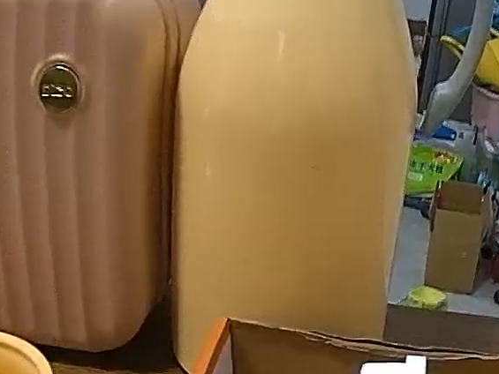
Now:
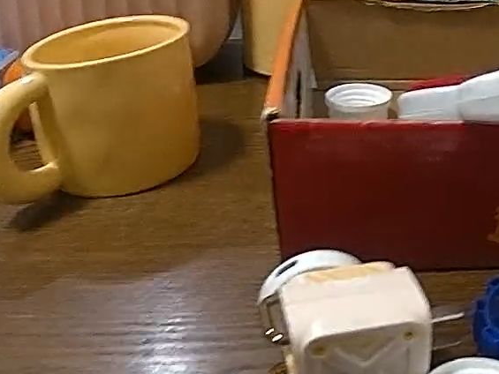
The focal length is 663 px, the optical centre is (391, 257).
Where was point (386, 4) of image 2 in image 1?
[333, 342]
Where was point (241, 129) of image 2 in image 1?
out of view
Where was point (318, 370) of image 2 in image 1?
out of view
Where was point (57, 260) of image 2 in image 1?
out of view
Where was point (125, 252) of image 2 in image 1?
out of view
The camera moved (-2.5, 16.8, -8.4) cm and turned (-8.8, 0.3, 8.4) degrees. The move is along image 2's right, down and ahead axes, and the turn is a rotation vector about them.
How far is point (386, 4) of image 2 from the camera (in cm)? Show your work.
Same point in image 1: (333, 342)
Lens distortion: too large to triangulate
Depth ≈ 42.9 cm
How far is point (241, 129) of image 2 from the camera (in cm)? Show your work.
Same point in image 1: out of view, so can't triangulate
Depth ≈ 40.8 cm
